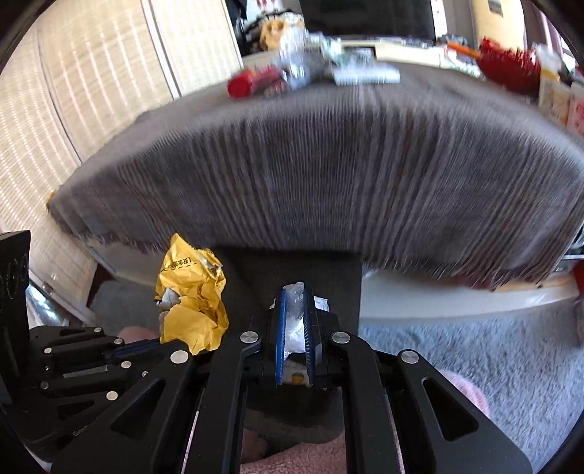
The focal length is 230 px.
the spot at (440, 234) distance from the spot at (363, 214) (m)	0.077
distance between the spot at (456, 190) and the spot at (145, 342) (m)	0.243
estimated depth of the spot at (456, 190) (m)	0.130
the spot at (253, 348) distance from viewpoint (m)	0.074
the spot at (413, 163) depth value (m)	0.124
